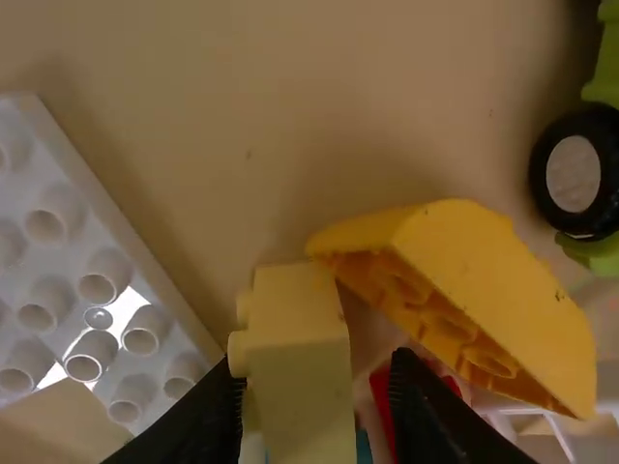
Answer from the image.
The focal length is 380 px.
After rotating the image 180 degrees, does the yellow block at (291, 352) appear to the left of the orange-yellow sloped block at (443, 266)?
Answer: no
Always grabbing the rightmost remaining item in view, which of the black-rimmed wheel or the orange-yellow sloped block at (443, 266) gets picked second?
Answer: the orange-yellow sloped block
Which way should the gripper move sideways to back away from the black-rimmed wheel, right or left, from the camera's view?
Answer: left
Going from the bottom of the image toward the top, which do you get to later: the orange-yellow sloped block at (443, 266) or the black-rimmed wheel?
Answer: the black-rimmed wheel
